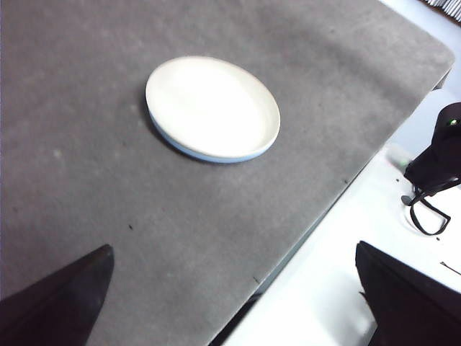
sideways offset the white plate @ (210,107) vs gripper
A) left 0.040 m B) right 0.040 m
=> A) left 0.040 m
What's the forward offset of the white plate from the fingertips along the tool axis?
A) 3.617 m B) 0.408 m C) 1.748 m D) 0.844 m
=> B) 0.408 m
